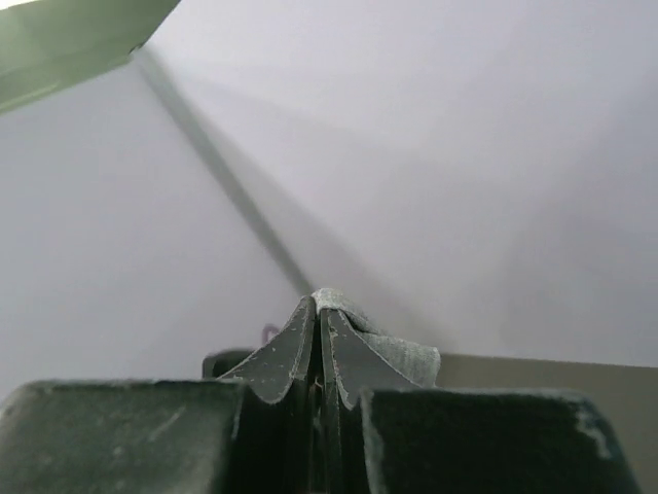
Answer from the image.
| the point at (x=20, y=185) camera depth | 28.0 inches. |
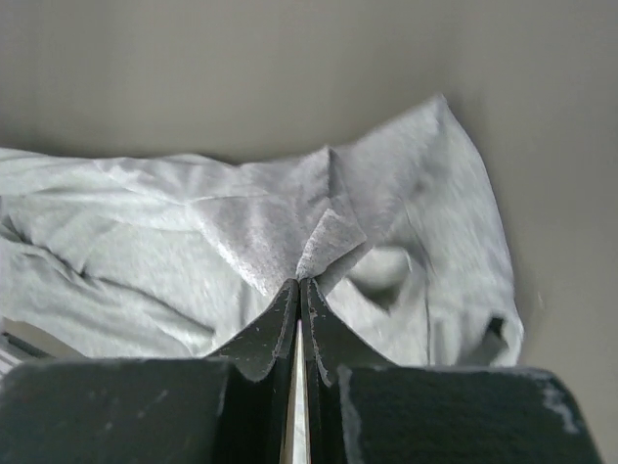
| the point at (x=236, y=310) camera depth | 15.3 inches. |
